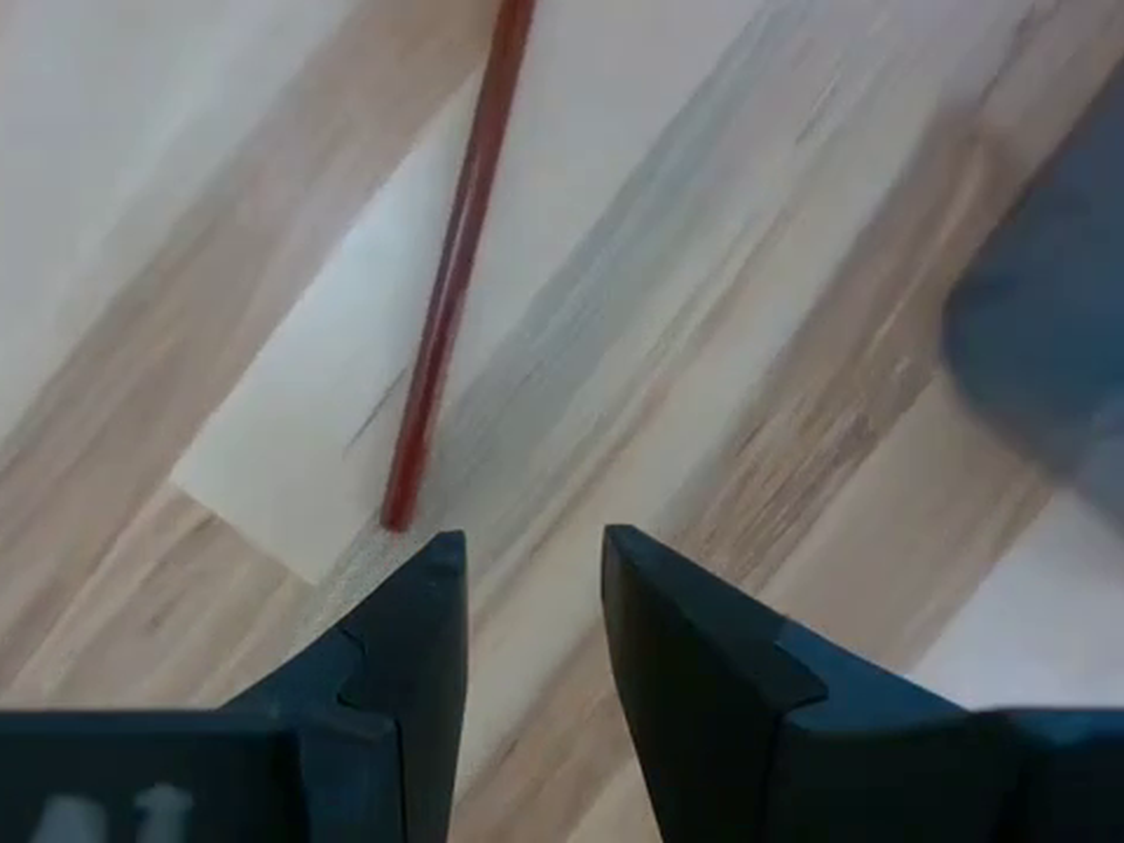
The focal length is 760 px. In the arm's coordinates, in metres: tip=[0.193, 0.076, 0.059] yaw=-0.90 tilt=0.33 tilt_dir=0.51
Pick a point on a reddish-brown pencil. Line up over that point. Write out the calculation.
Reddish-brown pencil: at (403, 481)
Where the gripper would land: (489, 502)
Error right in the picture ≈ -0.021 m
Error up in the picture ≈ 0.006 m
Picture right, in the arm's axes = (cos(yaw), sin(yaw)) = (cos(-0.90), sin(-0.90)) = (0.622, -0.783)
Picture up, in the arm's axes = (-sin(yaw), cos(yaw)) = (0.783, 0.622)
Move = error right × picture right + error up × picture up = -0.021 × (0.622, -0.783) + 0.006 × (0.783, 0.622) = (-0.008, 0.020) m
Goal = tip + move = (0.193, 0.076) + (-0.008, 0.020) = (0.185, 0.096) m
Distance to move = √((-0.008)² + 0.020²) = 0.022 m
Lined up to begin with (within 0.02 m)? 0.022 ≥ 0.02, so no
